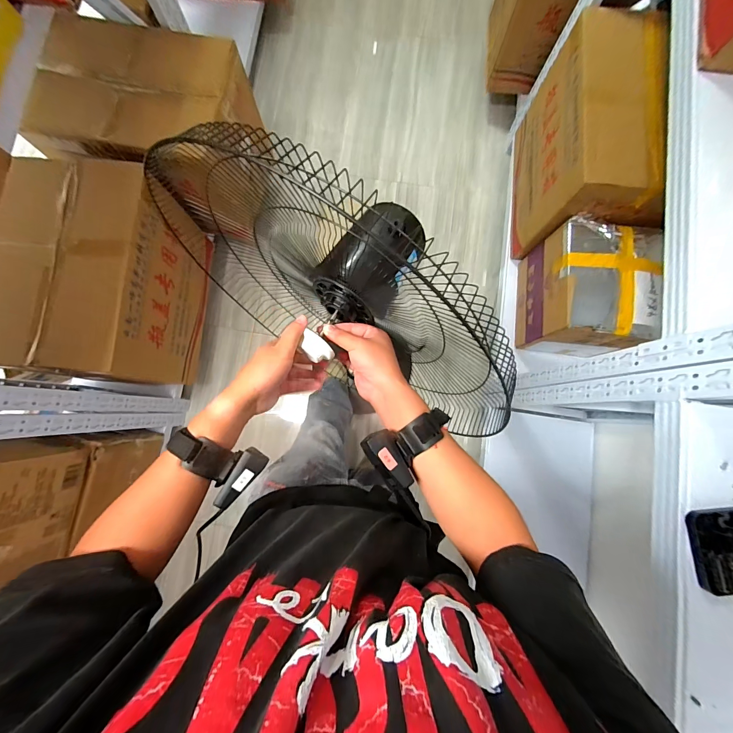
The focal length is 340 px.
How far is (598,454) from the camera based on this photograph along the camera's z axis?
124.0 cm

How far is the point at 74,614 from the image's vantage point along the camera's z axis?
0.796 ft

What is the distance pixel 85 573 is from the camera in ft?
0.901

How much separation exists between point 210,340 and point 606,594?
1.751 meters

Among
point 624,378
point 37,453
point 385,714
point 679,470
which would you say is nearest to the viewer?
point 385,714

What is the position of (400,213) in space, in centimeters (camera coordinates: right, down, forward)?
(4.7, -21.4, 47.3)

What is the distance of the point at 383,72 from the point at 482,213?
3.083 ft

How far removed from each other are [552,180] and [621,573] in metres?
1.306

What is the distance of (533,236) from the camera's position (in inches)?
46.82

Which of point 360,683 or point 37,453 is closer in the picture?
point 360,683

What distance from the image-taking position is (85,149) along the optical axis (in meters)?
1.078

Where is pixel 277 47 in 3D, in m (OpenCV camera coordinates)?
(-0.455, -1.621, 1.699)

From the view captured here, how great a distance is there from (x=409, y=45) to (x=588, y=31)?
1057 millimetres

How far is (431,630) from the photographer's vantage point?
9.12 inches

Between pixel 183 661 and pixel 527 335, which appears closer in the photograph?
pixel 183 661

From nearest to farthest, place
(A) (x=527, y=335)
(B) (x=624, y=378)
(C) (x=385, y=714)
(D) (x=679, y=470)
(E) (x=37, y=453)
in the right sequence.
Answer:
(C) (x=385, y=714) < (D) (x=679, y=470) < (B) (x=624, y=378) < (E) (x=37, y=453) < (A) (x=527, y=335)

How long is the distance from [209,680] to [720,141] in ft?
3.244

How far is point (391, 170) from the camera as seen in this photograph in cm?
154.3

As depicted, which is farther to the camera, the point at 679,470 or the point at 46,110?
the point at 46,110

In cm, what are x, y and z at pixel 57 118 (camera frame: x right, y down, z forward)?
(-92.5, -74.4, 99.0)

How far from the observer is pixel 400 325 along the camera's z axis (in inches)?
17.58

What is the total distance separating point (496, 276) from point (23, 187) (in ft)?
5.425

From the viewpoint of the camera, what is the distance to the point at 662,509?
54.0 centimetres
